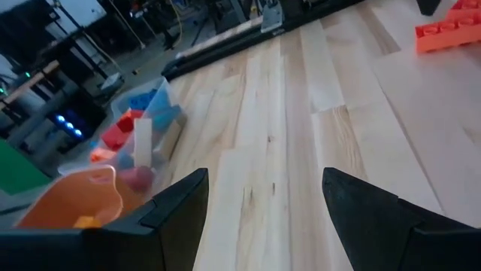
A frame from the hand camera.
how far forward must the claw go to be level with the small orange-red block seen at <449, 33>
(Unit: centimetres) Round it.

21 cm

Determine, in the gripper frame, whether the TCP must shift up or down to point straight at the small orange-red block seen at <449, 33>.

up

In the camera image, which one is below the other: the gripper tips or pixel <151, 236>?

pixel <151, 236>

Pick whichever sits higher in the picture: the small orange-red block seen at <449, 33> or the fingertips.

the small orange-red block seen at <449, 33>

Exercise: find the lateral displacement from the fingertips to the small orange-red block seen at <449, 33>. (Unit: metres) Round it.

0.23 m to the right

